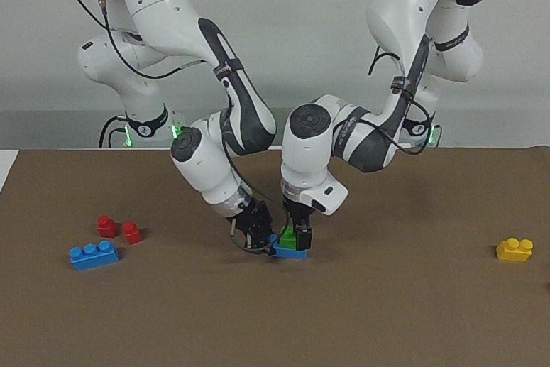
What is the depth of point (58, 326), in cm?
92.2
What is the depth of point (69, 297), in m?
0.962
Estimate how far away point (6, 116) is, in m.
1.865
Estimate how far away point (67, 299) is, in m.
0.958
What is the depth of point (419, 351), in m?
0.904
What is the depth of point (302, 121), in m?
0.716
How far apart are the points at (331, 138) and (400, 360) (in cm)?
47.9
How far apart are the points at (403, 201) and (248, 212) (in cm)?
45.8
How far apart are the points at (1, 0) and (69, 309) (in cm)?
121.2
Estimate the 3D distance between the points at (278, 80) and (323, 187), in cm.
112.1
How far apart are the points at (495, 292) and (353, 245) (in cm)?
33.4
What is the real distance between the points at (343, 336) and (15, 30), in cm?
159.2
